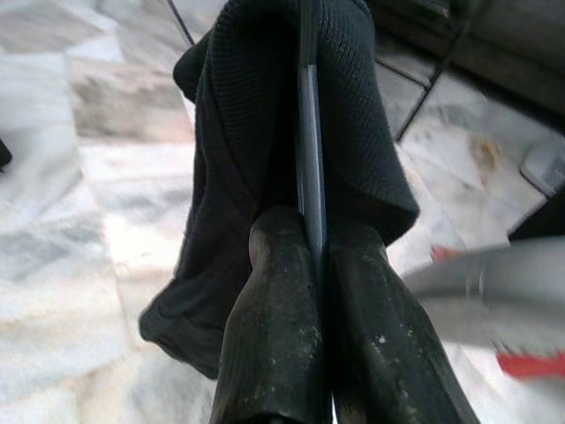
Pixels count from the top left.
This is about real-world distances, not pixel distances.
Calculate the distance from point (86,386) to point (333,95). 31.1 in
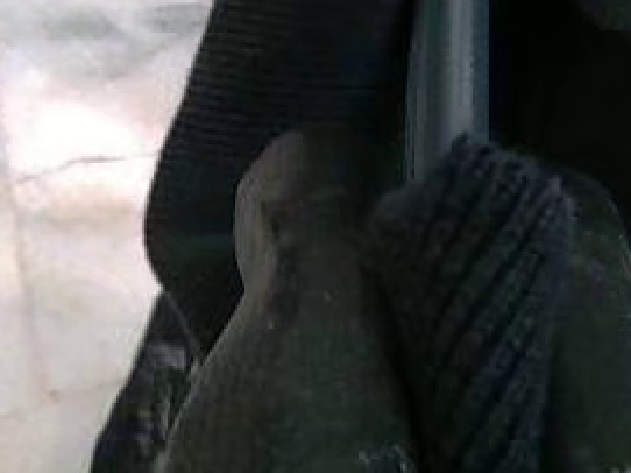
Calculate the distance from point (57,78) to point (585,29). 32.7 in
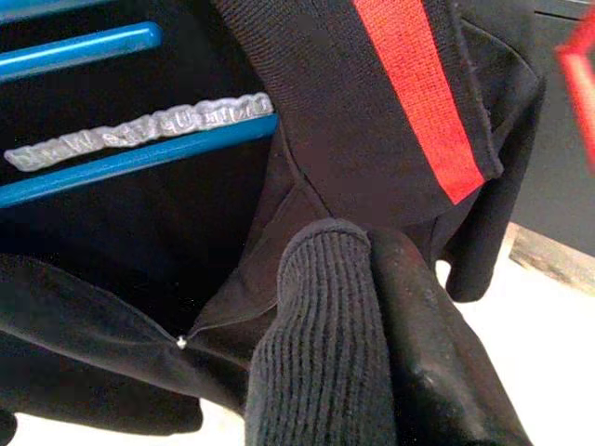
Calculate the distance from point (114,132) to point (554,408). 31.4 in
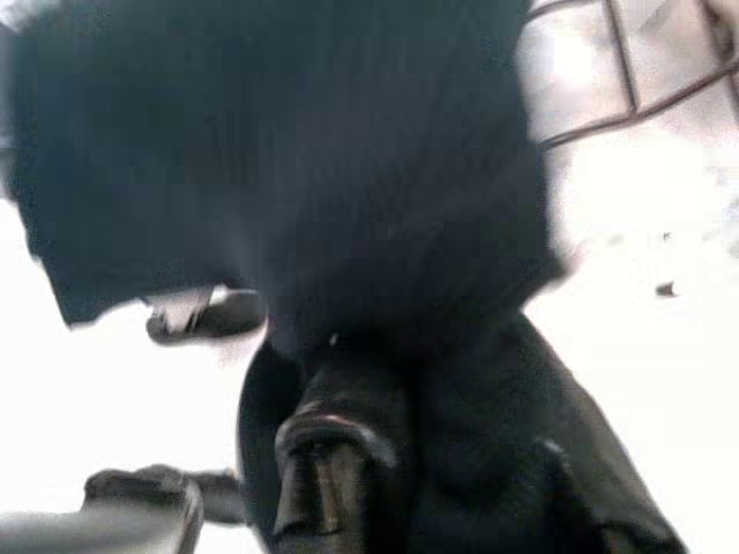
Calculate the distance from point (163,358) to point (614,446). 29.8 in
